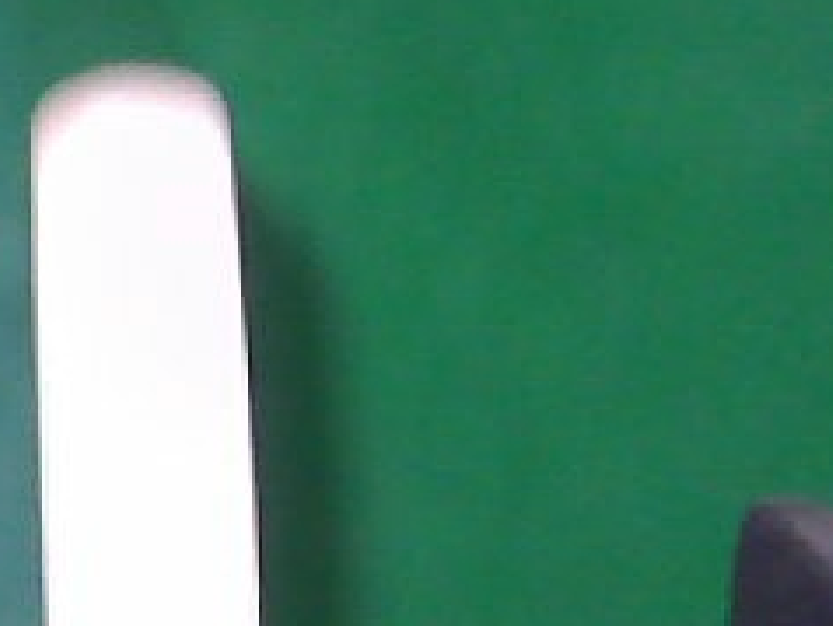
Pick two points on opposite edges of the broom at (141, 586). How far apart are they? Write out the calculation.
Real span ≈ 3.9 cm
Edge pixels: (44, 589), (261, 583)
Apparent span = sqrt((261 - 44)^2 + (589 - 583)^2) = 217 px
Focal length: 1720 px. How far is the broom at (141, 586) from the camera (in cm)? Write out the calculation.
Distance = focal length * real span / apparent span = 1720 * 3.9 / 217 = 30.9 cm
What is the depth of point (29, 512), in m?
0.37
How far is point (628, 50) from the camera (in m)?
0.40
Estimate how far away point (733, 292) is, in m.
0.39
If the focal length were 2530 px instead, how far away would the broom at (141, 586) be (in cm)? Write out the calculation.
Distance = focal length * real span / apparent span = 2530 * 3.9 / 217 = 45.5 cm
